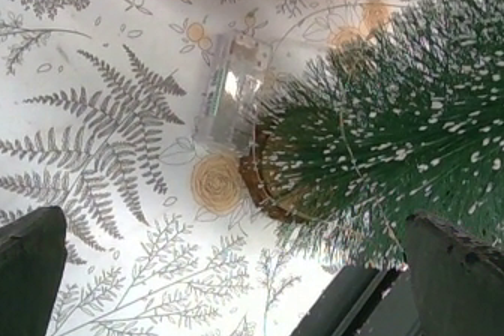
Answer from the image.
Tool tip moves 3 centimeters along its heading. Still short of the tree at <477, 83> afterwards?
Yes

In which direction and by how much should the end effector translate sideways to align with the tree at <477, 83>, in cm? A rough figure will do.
right 7

